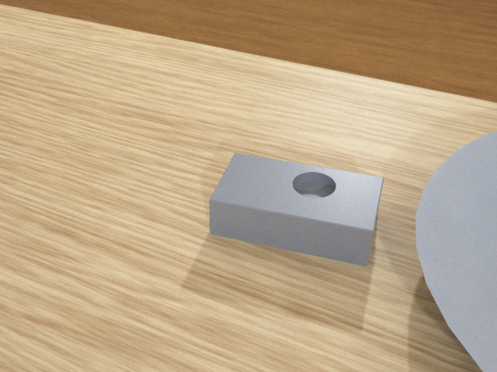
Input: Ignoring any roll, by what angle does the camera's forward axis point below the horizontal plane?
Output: 37 degrees
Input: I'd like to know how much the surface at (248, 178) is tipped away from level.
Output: 0 degrees
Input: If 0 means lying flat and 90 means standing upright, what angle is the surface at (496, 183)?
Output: 22 degrees
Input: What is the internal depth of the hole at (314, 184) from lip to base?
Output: 6 millimetres
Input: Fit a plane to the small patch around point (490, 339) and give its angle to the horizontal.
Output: 22 degrees
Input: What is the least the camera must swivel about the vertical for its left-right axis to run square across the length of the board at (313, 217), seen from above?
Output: 75 degrees
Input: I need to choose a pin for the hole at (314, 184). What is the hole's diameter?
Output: 19 millimetres
